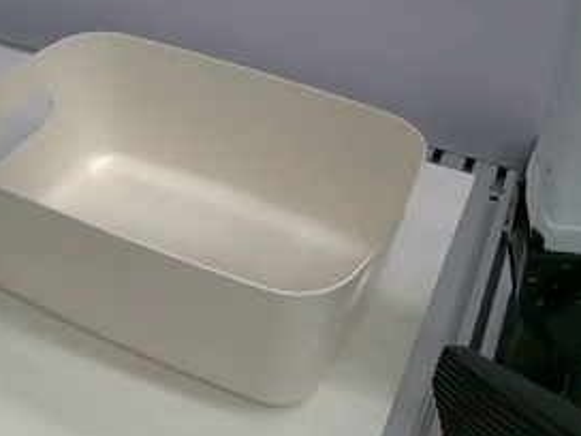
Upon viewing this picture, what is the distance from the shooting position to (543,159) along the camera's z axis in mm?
437

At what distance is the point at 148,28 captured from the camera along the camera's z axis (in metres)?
0.88

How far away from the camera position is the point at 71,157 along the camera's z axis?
671 mm

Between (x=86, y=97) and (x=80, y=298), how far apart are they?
20.1cm

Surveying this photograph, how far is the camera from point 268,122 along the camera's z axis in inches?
25.04

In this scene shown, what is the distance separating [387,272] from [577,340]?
200mm

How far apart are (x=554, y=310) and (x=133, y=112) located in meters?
0.38

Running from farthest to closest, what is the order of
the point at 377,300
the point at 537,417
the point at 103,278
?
1. the point at 377,300
2. the point at 103,278
3. the point at 537,417

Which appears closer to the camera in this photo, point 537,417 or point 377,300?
point 537,417

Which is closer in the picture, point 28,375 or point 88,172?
point 28,375

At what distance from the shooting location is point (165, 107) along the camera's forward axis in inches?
26.26

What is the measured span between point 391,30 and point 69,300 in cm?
40.9

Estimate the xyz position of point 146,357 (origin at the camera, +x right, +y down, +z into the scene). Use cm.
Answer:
(-9.7, 9.3, 54.6)

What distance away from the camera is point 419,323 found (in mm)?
603

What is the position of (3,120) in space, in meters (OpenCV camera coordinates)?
(-0.208, -0.070, 0.587)

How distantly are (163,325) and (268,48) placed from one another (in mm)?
411

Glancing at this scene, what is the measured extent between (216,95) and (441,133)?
27.6cm

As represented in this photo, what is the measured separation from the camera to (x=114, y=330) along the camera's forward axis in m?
0.54

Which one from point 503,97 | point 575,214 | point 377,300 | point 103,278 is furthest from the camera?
point 503,97

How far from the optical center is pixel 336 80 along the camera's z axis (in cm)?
83.4

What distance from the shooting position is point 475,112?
804mm

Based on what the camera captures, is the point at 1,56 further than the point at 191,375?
Yes

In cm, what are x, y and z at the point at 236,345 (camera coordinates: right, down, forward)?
(-3.3, 7.5, 48.9)
